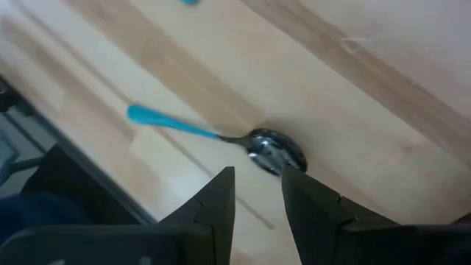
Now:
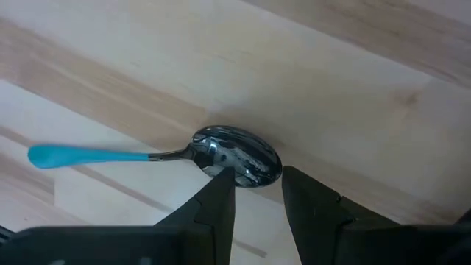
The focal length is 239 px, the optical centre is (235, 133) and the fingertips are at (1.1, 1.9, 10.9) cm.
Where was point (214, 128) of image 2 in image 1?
[270, 132]
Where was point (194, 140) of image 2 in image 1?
[253, 136]
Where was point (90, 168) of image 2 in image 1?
[165, 131]
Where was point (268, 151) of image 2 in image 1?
[301, 155]
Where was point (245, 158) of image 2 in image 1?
[286, 159]
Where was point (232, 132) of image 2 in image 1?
[282, 139]
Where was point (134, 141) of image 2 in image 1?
[204, 121]
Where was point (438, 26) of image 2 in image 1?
[436, 106]
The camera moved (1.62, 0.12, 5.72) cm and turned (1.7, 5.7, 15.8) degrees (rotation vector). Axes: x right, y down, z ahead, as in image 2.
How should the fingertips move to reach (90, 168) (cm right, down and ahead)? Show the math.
Same point in image 1: (165, 131)
Lens distortion: small
With the camera's turn undone = (165, 131) rotated by (-1.7, -5.7, -15.8) degrees = (142, 161)
Shift in x = 142 − 90 = 52 px
Pixels from centre = 142 − 235 = -93 px
Depth = (focal length × move right − pixels from centre × move ahead) / shift = (239 × 1.62 − (-93) × 5.72) / 52 = (387.18 − (-531.96)) / 52 = 919.14 / 52 = 17.7 cm
Right of the camera = (x − centre x) × depth / focal length = (90 − 235) × 17.7 / 239 = -10.7 cm
Down from the camera = (y − centre y) × depth / focal length = (168 − 133) × 17.7 / 239 = 2.6 cm
Offset = (right, down, depth) − fingertips = (-10.7, 2.6, 17.7) − (1.1, 1.9, 10.9) = (-11.8, 0.7, 6.8) cm
Between the fingers? no
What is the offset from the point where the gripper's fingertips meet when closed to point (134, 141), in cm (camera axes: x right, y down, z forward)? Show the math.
Same point in image 1: (204, 121)
Lens distortion: small
With the camera's turn undone = (204, 121) rotated by (-1.7, -5.7, -15.8) degrees = (179, 140)
Shift in x = 179 − 134 = 45 px
Pixels from centre = 179 − 235 = -56 px
Depth = (focal length × move right − pixels from centre × move ahead) / shift = (239 × 1.62 − (-56) × 5.72) / 45 = (387.18 − (-320.32)) / 45 = 707.5 / 45 = 15.7 cm
Right of the camera = (x − centre x) × depth / focal length = (134 − 235) × 15.7 / 239 = -6.6 cm
Down from the camera = (y − centre y) × depth / focal length = (141 − 133) × 15.7 / 239 = 0.5 cm
Offset = (right, down, depth) − fingertips = (-6.6, 0.5, 15.7) − (1.1, 1.9, 10.9) = (-7.7, -1.4, 4.8) cm
Between the fingers? no
